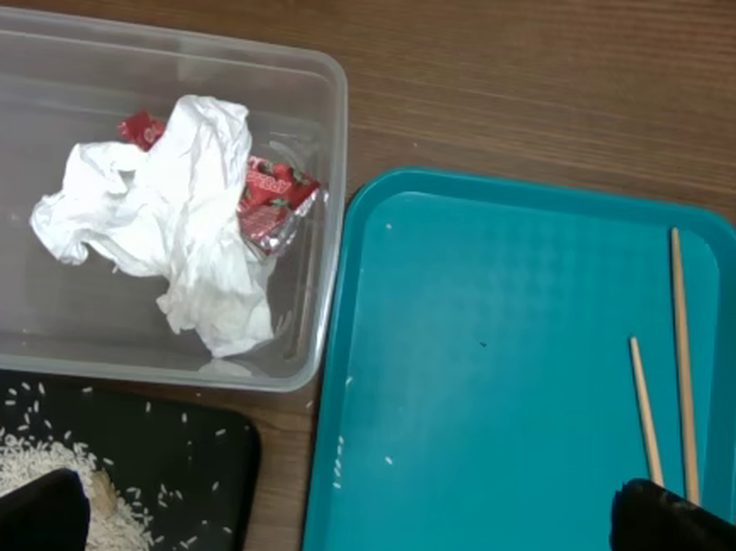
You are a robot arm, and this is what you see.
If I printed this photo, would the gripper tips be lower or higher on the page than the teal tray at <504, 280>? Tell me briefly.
The gripper tips are lower in the photo.

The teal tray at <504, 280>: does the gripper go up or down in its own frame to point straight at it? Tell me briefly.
It's down.

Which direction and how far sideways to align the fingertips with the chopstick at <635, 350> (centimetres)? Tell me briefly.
It comes to 20.8 centimetres to the right.

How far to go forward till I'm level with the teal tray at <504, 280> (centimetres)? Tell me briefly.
30.0 centimetres more.

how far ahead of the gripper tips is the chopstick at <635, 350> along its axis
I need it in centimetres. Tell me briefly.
About 27.9 centimetres, forward only.

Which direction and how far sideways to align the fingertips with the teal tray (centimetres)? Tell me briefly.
My estimate is 11.1 centimetres to the right.

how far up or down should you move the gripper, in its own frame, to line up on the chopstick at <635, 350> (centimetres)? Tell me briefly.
Move the gripper 13.4 centimetres down.

